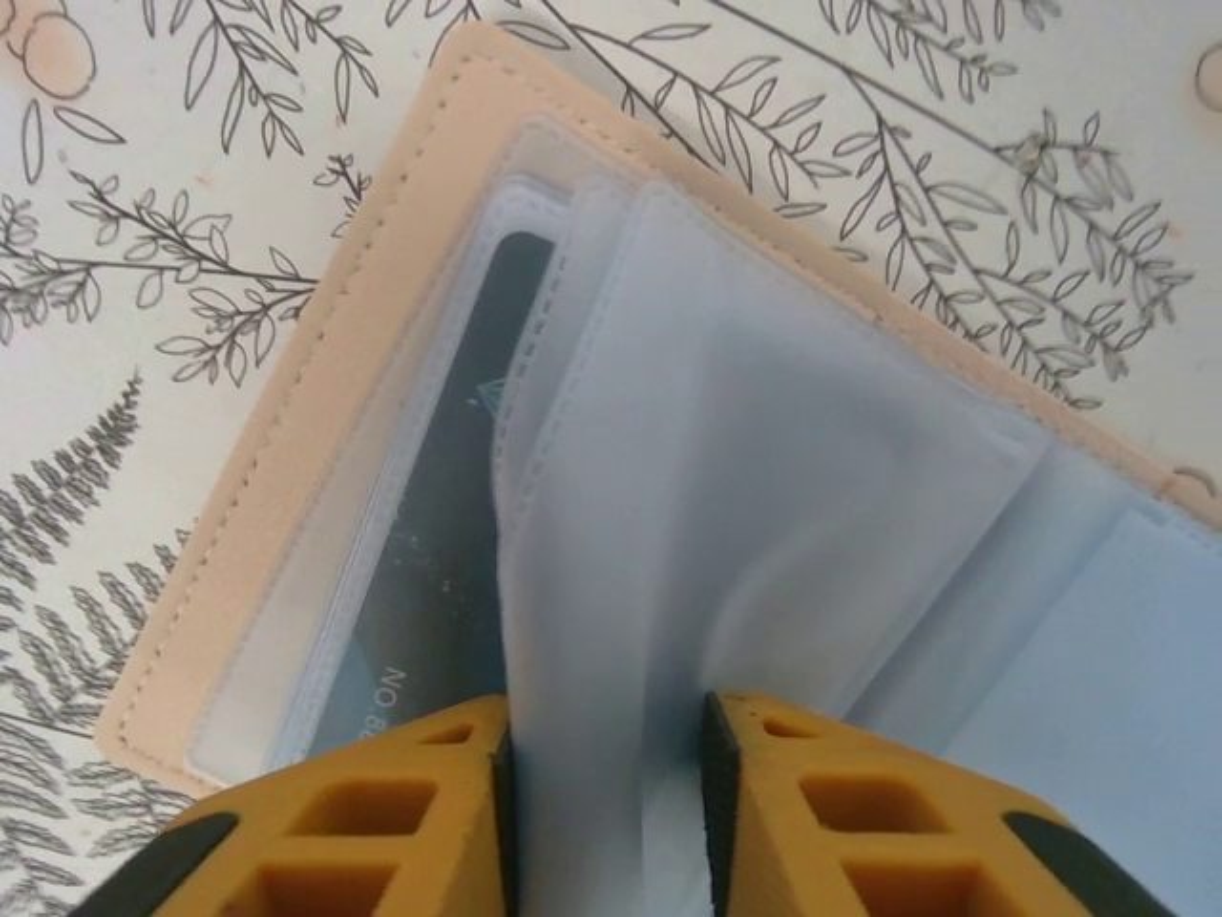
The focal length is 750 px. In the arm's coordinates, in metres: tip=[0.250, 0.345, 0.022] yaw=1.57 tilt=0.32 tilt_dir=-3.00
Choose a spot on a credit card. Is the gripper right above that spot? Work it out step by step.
Credit card: pixel (449, 497)
Where the gripper would land: (617, 731)
Offset right in the picture ≈ -0.023 m
Offset up in the picture ≈ 0.028 m
Picture right, in the arm's axes = (cos(yaw), sin(yaw)) = (cos(1.57), sin(1.57)) = (0.001, 1.000)
Picture up, in the arm's axes = (-sin(yaw), cos(yaw)) = (-1.000, 0.001)
Move = offset right × picture right + offset up × picture up = -0.023 × (0.001, 1.000) + 0.028 × (-1.000, 0.001) = (-0.028, -0.023) m
New position = tip + move = (0.250, 0.345) + (-0.028, -0.023) = (0.222, 0.322) m
Distance to move = √((-0.028)² + (-0.023)²) = 0.036 m
Lined up (within 0.02 m)? 0.036 ≥ 0.02, so no
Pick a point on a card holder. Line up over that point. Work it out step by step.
Card holder: pixel (308, 383)
Where the gripper would land: (617, 731)
Offset right in the picture ≈ -0.041 m
Offset up in the picture ≈ 0.043 m
Picture right, in the arm's axes = (cos(yaw), sin(yaw)) = (cos(1.57), sin(1.57)) = (0.001, 1.000)
Picture up, in the arm's axes = (-sin(yaw), cos(yaw)) = (-1.000, 0.001)
Move = offset right × picture right + offset up × picture up = -0.041 × (0.001, 1.000) + 0.043 × (-1.000, 0.001) = (-0.043, -0.041) m
New position = tip + move = (0.250, 0.345) + (-0.043, -0.041) = (0.207, 0.304) m
Distance to move = √((-0.043)² + (-0.041)²) = 0.059 m
Lined up already (within 0.02 m)? 0.059 ≥ 0.02, so no
